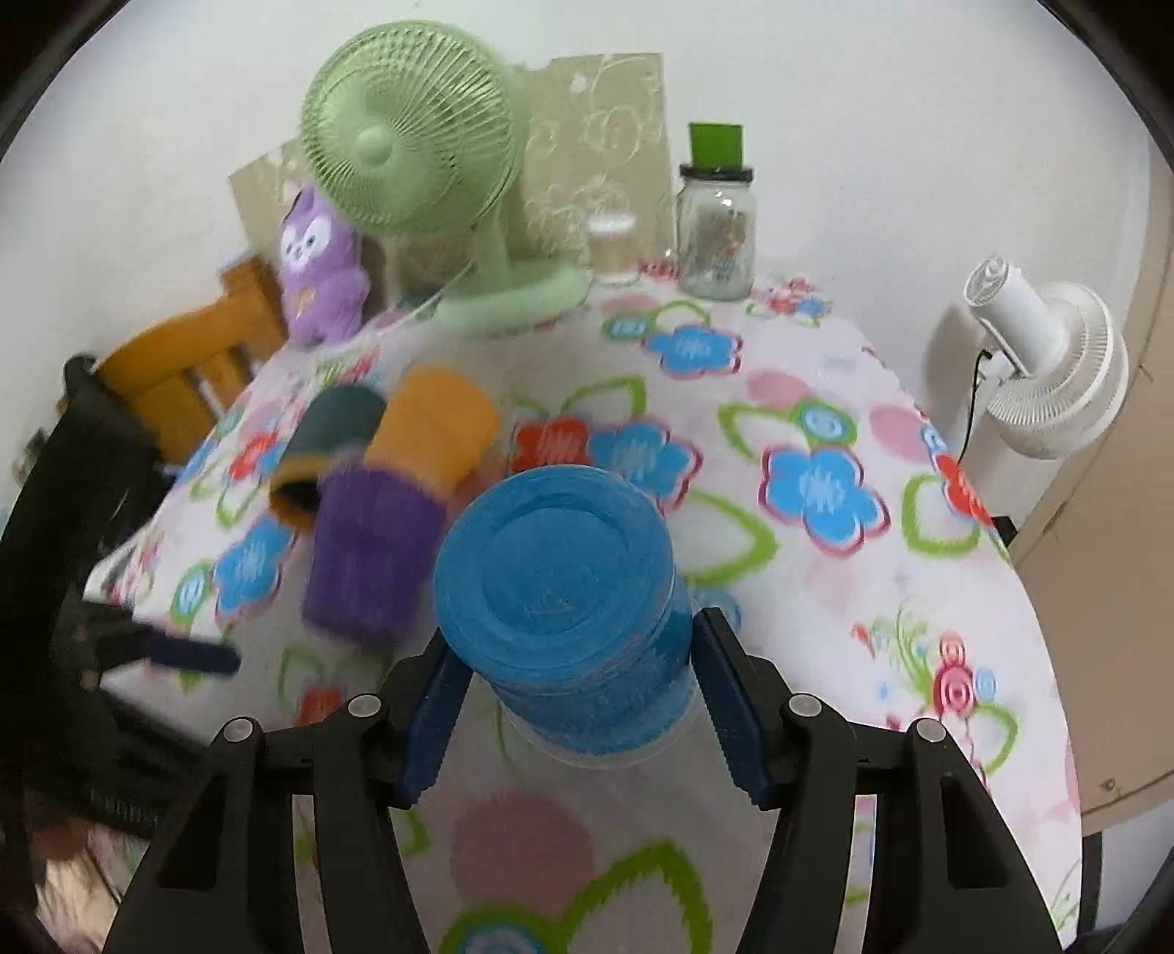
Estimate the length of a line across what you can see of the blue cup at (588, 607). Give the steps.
Actual size ≈ 5.1 cm
Edges: (450, 650), (681, 579)
Apparent size = √((681 − 450)² + (650 − 579)²) = 242 px
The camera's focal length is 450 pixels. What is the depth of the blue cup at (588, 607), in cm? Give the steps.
Distance = focal length × actual size / apparent size = 450 × 5.1 / 242 = 9.5 cm
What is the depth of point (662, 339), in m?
0.37
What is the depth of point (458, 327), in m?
0.42
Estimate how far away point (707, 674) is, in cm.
10.0
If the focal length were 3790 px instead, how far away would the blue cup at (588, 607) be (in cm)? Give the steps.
Distance = focal length × actual size / apparent size = 3790 × 5.1 / 242 = 79.9 cm
